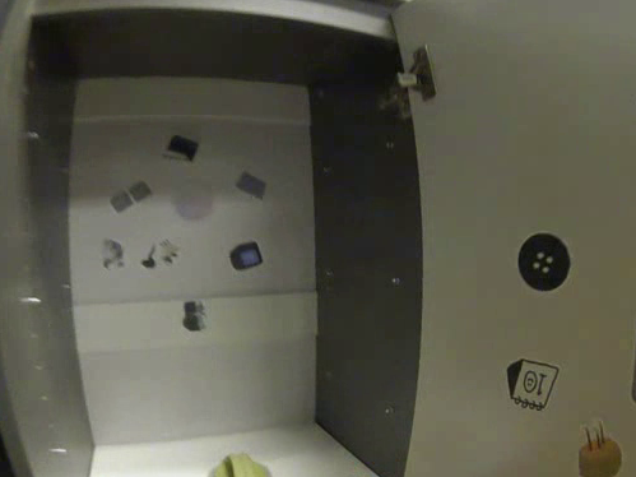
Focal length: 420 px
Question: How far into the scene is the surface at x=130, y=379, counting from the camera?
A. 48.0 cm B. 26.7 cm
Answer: A

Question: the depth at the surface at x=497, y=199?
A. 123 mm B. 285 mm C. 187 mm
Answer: B

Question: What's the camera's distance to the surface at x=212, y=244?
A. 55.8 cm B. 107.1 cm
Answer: A

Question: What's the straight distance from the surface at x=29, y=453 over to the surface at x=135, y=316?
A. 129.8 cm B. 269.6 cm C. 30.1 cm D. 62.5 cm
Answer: C

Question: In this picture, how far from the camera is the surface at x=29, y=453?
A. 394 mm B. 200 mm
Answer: B

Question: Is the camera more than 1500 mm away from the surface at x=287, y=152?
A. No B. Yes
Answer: A

